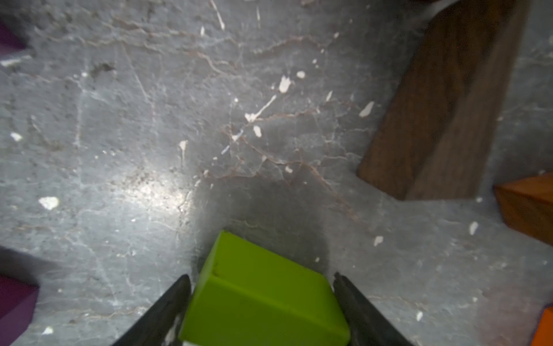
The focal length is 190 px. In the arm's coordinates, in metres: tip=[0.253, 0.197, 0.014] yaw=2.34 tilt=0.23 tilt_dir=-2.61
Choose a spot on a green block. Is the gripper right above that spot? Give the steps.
Green block: at (263, 299)
Going straight down, the gripper lands at: (267, 283)
Error right in the picture ≈ -0.002 m
Error up in the picture ≈ 0.015 m (measured parallel to the ground, though from here the point appears below the landing spot)
Picture right, in the arm's axes = (cos(yaw), sin(yaw)) = (cos(2.34), sin(2.34)) = (-0.696, 0.718)
Picture up, in the arm's axes = (-sin(yaw), cos(yaw)) = (-0.718, -0.696)
Move = error right * picture right + error up * picture up = -0.002 * (-0.696, 0.718) + 0.015 * (-0.718, -0.696) = (-0.009, -0.012) m
Target = tip + move = (0.253, 0.197) + (-0.009, -0.012) = (0.244, 0.185) m
Length of the move = sqrt((-0.009)^2 + (-0.012)^2) = 0.015 m
Lined up (within 0.02 m)? 0.015 < 0.02, so yes
